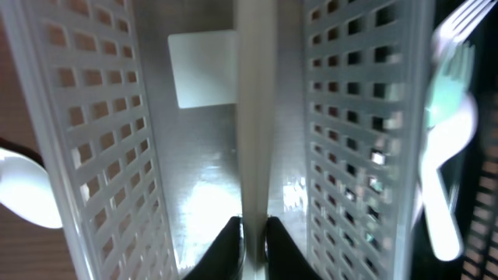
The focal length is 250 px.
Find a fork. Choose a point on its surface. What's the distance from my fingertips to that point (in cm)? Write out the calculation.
Where the fingertips would meet: at (248, 229), depth ≈ 9.5 cm
Fork: at (455, 28), depth ≈ 15.9 cm
Ahead = object depth − fingertip depth = 15.9 − 9.5 = 6.4 cm
Right of the fingertips ≈ 13.1 cm
Down from the fingertips ≈ -10.5 cm
Distance = √(ahead² + right² + down²) = √(6.4² + 13.1² + (-10.5)²) = 18.0 cm
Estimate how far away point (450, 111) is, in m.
0.17
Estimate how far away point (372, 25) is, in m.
0.10
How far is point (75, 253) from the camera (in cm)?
9.5
